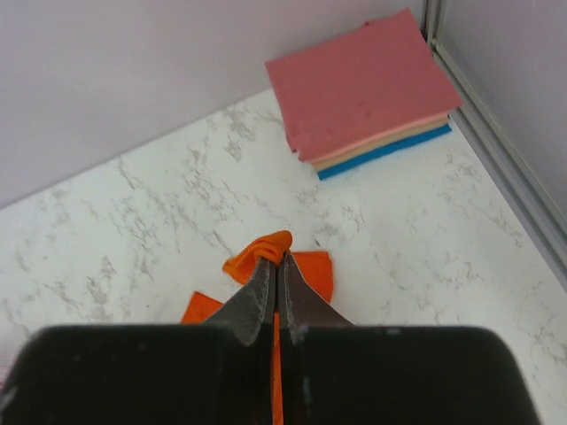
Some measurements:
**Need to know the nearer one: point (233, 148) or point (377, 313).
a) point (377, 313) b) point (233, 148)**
a)

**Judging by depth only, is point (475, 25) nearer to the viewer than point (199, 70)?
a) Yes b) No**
a)

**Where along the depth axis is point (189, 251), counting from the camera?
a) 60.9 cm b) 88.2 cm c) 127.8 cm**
a)

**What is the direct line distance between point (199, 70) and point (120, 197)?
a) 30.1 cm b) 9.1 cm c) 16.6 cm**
a)

